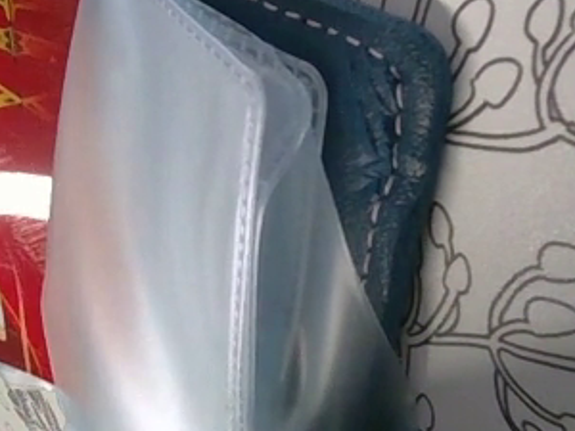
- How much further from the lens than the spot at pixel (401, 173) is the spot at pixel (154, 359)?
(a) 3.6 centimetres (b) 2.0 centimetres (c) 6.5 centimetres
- a
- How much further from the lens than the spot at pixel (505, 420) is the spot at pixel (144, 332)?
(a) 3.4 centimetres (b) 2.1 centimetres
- a
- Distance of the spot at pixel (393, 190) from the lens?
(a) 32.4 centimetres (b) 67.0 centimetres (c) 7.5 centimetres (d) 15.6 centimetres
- c
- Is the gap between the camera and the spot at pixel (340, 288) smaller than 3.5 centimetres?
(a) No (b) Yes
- a
